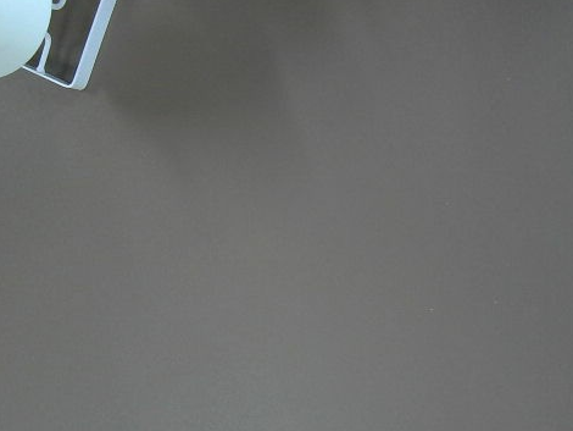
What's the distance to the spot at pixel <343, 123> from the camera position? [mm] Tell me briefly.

Close to 343 millimetres.

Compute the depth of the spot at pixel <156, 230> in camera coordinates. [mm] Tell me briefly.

Somewhere near 375 millimetres.

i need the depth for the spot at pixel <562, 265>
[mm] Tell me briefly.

Roughly 324 millimetres.

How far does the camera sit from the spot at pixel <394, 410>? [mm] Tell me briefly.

Roughly 354 millimetres.

